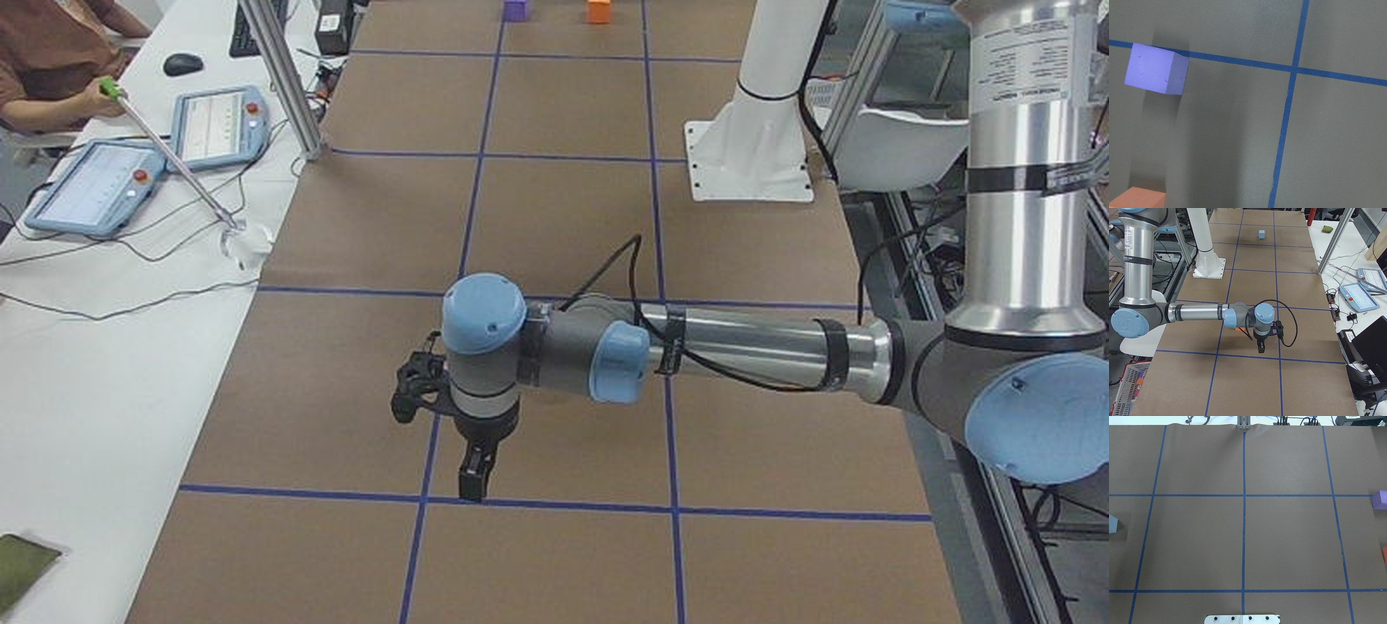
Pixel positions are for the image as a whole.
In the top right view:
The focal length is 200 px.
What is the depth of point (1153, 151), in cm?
33.8
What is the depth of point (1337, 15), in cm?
32.0
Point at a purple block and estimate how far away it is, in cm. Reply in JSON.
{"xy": [1156, 69], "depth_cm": 27.4}
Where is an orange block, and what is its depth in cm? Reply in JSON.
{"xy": [1137, 198], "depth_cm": 31.1}
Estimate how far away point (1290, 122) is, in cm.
32.7
